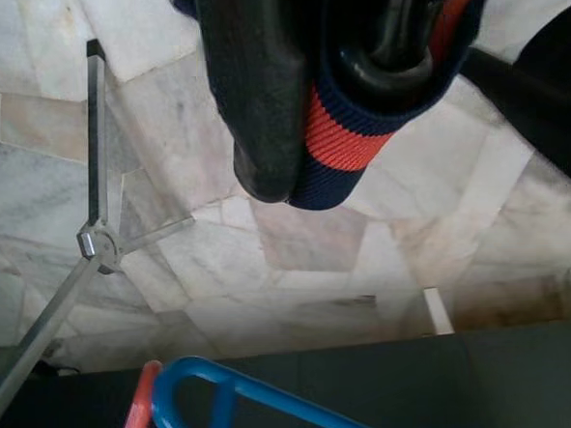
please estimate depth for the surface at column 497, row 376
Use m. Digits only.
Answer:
0.770
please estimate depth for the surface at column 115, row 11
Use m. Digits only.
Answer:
0.652
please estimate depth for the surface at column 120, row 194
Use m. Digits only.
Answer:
0.875
